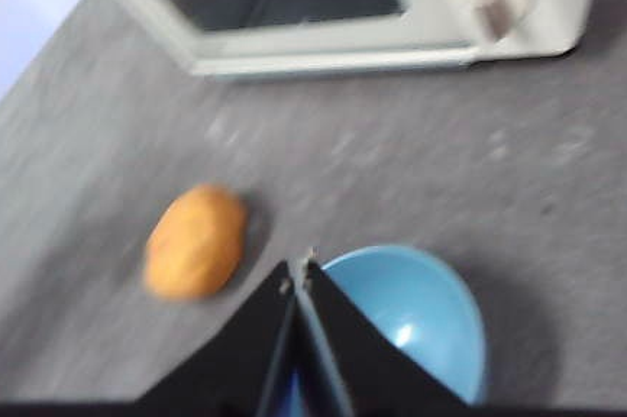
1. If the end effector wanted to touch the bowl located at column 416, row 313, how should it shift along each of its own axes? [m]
The TCP reaches the bowl located at column 416, row 313 after a tool-frame translation of 0.069 metres to the right, 0.150 metres down and 0.200 metres forward.
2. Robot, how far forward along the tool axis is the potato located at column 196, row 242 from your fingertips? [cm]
Estimated 28.8 centimetres.
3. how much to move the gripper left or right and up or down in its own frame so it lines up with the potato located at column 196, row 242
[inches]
You'd move 2.7 inches to the left and 6.0 inches down.
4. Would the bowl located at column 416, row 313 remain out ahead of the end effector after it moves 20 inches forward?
No.
